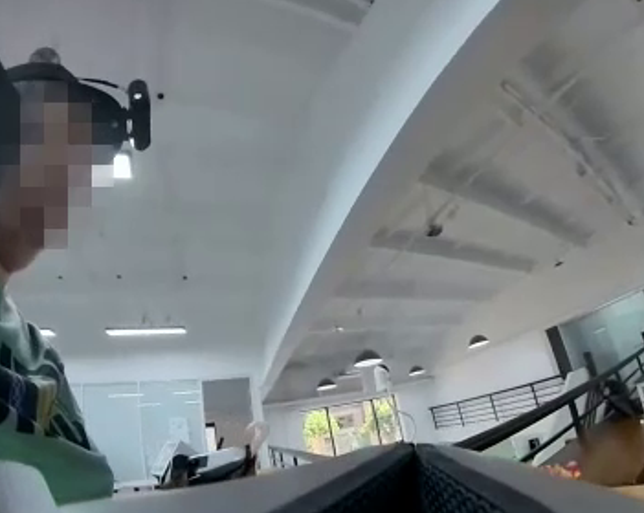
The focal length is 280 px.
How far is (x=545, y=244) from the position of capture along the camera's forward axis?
4.499 metres

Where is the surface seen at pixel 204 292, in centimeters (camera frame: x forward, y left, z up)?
(504.9, 209.5, -57.1)

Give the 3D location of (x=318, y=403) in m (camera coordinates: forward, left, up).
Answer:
(6.644, 0.272, -3.745)

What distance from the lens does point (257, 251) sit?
4257 mm

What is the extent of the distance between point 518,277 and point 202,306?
7202 mm

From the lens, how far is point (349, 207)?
135.0 cm

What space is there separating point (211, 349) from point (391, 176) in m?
5.099

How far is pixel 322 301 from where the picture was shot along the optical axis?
2169 mm

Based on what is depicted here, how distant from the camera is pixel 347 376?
7.057 metres

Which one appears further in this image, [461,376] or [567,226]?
[461,376]

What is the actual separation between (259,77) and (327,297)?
1859 mm

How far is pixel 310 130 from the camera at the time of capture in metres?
2.500

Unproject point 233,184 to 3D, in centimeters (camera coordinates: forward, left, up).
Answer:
(320.7, 97.7, 79.7)

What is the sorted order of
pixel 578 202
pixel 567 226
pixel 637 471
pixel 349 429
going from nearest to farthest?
1. pixel 637 471
2. pixel 578 202
3. pixel 567 226
4. pixel 349 429

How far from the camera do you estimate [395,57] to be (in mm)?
1152

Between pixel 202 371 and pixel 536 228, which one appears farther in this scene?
pixel 202 371

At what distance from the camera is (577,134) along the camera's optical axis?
7.029 feet

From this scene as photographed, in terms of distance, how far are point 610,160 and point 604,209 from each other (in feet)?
5.232

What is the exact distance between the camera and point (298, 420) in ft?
21.750

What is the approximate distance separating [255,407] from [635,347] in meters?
8.583

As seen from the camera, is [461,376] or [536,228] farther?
[461,376]

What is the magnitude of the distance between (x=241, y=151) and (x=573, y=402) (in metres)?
3.661

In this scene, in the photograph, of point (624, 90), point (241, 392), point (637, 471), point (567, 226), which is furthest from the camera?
point (241, 392)
